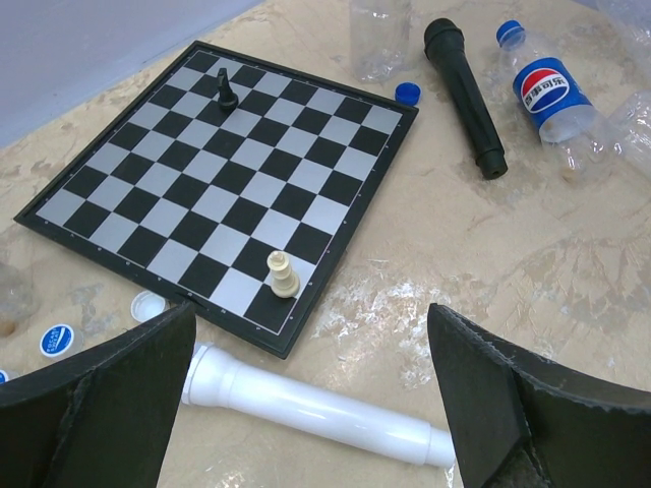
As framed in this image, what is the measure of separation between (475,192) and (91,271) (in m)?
0.401

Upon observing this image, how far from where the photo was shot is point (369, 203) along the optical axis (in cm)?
39.6

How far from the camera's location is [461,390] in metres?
0.110

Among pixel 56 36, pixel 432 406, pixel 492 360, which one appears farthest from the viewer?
pixel 56 36

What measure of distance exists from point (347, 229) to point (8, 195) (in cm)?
38.1

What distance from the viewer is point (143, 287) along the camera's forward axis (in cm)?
35.5

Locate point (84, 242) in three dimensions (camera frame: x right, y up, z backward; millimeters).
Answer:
(-239, 5, -380)

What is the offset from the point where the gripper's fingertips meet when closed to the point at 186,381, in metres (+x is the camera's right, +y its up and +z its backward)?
(-0.099, -0.075, -0.143)

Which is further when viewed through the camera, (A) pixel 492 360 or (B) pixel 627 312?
(B) pixel 627 312

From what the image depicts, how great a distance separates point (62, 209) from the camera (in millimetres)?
399

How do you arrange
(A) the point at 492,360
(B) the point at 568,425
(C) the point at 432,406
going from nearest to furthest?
(B) the point at 568,425
(A) the point at 492,360
(C) the point at 432,406

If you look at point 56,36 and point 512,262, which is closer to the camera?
point 512,262

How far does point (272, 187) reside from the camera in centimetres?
40.5

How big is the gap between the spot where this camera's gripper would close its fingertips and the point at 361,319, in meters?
0.217

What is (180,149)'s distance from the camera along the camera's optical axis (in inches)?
17.04

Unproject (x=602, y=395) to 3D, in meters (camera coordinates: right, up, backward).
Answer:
(0.046, -0.025, -0.066)

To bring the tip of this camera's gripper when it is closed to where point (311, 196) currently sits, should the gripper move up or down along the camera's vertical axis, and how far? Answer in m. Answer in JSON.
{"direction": "up", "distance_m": 0.075}

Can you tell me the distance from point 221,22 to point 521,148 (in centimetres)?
46.5

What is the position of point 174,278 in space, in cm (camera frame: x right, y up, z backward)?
(-14.3, -2.8, -35.9)

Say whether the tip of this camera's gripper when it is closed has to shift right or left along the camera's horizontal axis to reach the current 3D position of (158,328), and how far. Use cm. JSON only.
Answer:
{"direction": "left", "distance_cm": 4.3}

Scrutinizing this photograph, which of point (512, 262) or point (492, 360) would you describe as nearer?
point (492, 360)

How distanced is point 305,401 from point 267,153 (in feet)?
0.848

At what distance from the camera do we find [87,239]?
381 millimetres

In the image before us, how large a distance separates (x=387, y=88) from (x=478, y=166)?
158mm

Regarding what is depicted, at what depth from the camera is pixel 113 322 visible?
1.186 feet

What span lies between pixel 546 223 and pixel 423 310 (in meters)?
0.164

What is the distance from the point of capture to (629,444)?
50mm
